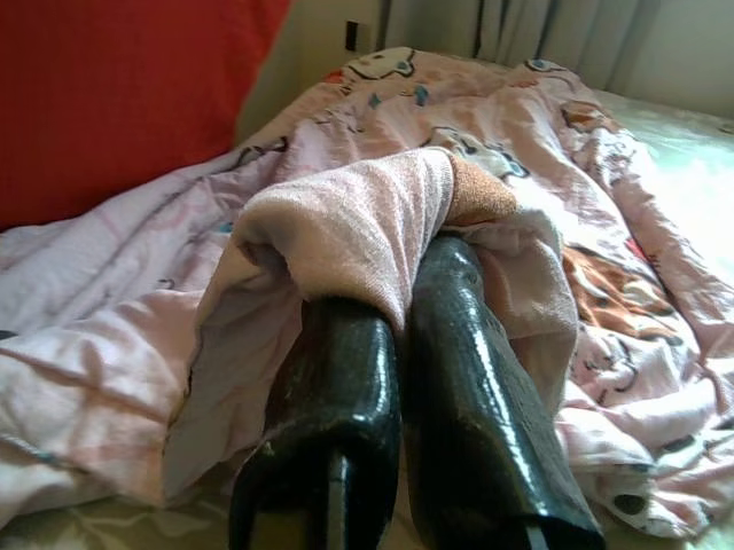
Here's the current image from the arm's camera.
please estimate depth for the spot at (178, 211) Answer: roughly 571 mm
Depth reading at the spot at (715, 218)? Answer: roughly 807 mm
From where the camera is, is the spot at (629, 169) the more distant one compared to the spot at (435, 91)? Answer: no
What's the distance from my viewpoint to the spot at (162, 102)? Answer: roughly 523 mm
